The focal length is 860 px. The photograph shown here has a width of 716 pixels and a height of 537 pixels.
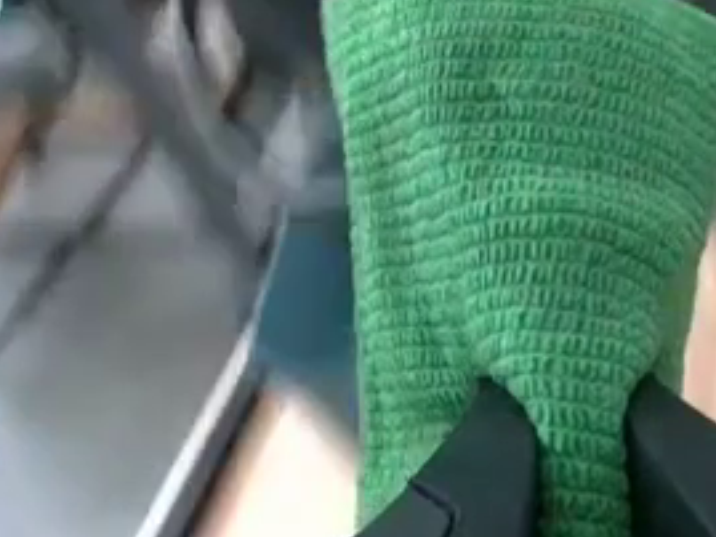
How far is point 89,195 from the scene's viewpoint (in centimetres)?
269.3

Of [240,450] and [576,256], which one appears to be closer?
[576,256]

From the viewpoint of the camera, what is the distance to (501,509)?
0.069 metres

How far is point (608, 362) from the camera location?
9.7cm

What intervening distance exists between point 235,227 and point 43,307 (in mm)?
839

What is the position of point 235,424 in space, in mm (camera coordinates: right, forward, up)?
(-90, 680, -118)

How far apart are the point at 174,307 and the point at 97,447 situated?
0.396m

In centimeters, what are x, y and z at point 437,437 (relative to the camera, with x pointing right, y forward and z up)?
(1.0, 10.8, -2.1)

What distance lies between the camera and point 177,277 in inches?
88.88

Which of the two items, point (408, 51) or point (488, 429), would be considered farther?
point (408, 51)

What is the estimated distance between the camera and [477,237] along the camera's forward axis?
108mm

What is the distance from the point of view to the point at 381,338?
0.116m

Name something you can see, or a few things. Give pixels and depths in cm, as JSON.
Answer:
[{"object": "bandage", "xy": [533, 179], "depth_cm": 10.8}]

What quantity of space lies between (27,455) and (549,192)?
6.706ft

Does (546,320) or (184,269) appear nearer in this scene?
(546,320)

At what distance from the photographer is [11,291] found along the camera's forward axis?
8.041 feet

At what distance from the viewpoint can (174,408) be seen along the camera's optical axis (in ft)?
6.288

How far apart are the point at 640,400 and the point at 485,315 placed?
23 mm
